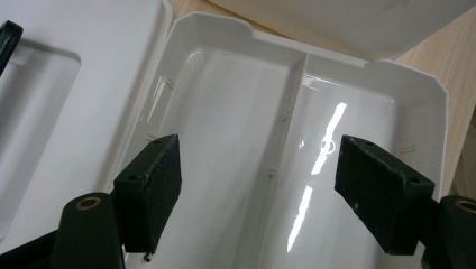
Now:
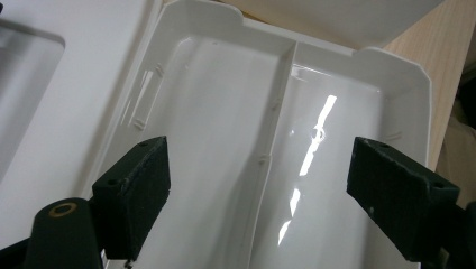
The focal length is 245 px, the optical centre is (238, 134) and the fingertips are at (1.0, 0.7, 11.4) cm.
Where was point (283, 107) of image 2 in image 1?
[294, 115]
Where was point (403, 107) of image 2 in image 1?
[418, 118]
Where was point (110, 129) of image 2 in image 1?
[128, 133]
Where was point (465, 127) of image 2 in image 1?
out of view
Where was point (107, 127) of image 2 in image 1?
[124, 130]
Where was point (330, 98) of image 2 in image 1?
[341, 107]
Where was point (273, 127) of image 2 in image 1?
[283, 138]
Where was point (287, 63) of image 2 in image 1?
[298, 74]
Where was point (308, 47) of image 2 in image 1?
[319, 59]
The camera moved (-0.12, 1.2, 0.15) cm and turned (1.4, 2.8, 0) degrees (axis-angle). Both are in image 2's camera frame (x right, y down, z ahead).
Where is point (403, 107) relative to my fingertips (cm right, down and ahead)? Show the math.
Match in image 1: (418, 118)
Lens distortion: small, but the point shifts too little to triangulate reliably
Depth by eye ~ 16.1 cm
Right of the camera ~ 11.0 cm
Down from the camera ~ -1.9 cm
From the fingertips = (right, down, depth) - fingertips = (11.0, -1.9, 16.1) - (1.0, 0.7, 11.4) = (10.0, -2.6, 4.7) cm
Is that point where the fingertips would close? no
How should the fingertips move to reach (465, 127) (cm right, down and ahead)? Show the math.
Match in image 1: out of view, so can't triangulate
Depth by eye ~ 25.4 cm
Right of the camera ~ 23.9 cm
Down from the camera ~ -0.8 cm
From the fingertips = (right, down, depth) - fingertips = (23.9, -0.8, 25.4) - (1.0, 0.7, 11.4) = (22.9, -1.5, 14.0) cm
Is that point where the fingertips would close? no
